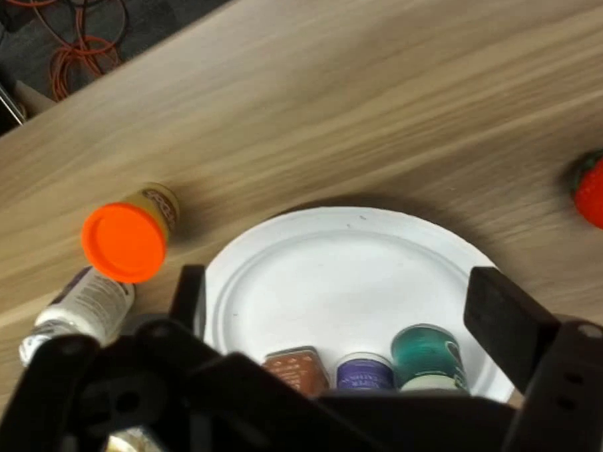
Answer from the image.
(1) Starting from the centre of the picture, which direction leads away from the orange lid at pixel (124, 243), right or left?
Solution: Right.
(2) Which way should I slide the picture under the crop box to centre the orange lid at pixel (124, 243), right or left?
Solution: Right.
